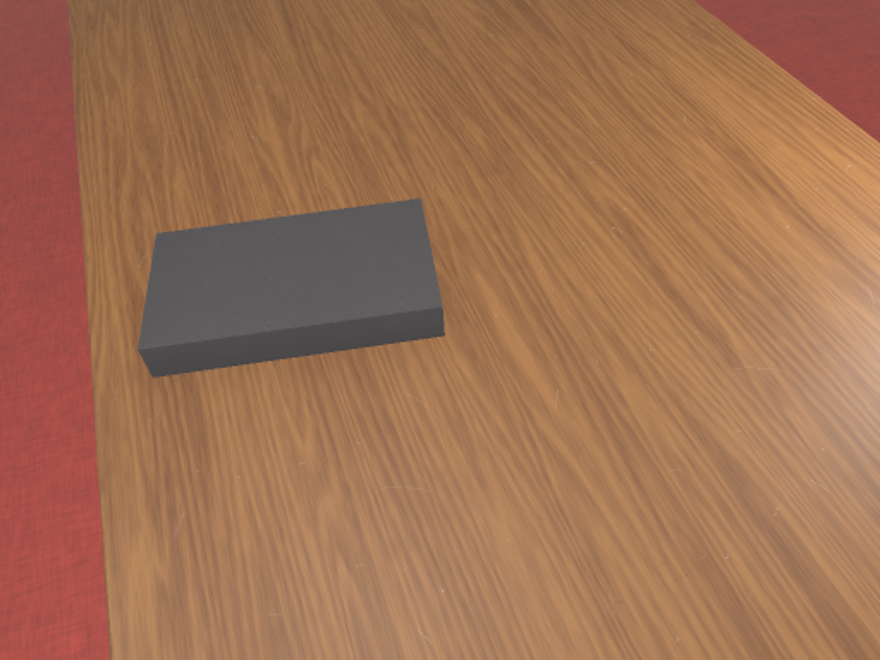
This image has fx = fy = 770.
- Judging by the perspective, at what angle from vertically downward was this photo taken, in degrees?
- About 42°
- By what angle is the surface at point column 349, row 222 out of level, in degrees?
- About 0°
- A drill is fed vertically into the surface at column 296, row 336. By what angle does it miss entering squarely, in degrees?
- About 89°
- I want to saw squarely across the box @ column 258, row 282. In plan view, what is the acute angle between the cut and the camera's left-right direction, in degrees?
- About 85°
